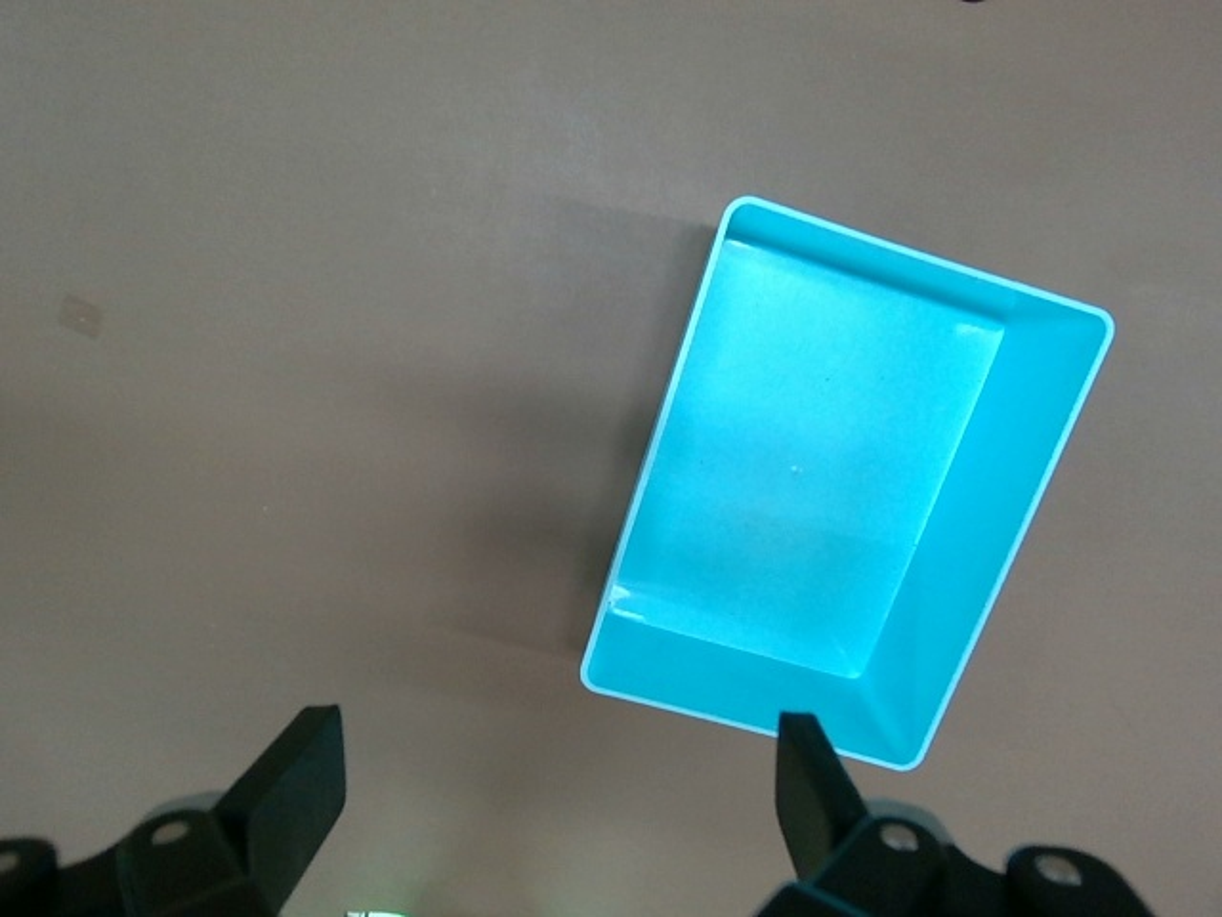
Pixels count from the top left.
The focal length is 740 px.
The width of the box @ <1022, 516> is 25.2 cm.
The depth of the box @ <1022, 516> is 46.4 cm.
